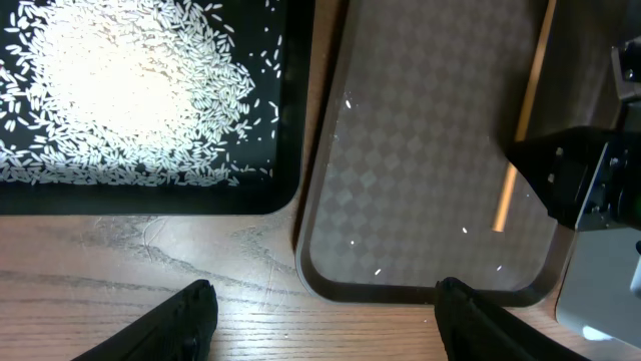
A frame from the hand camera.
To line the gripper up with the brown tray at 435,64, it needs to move 0.090 m right.
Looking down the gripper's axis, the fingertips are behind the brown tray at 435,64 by 0.206 m.
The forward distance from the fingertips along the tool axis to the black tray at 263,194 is 0.136 m.
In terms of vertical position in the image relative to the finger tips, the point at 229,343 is further down.
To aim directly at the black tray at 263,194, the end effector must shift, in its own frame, down.
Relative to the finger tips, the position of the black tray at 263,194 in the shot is higher.
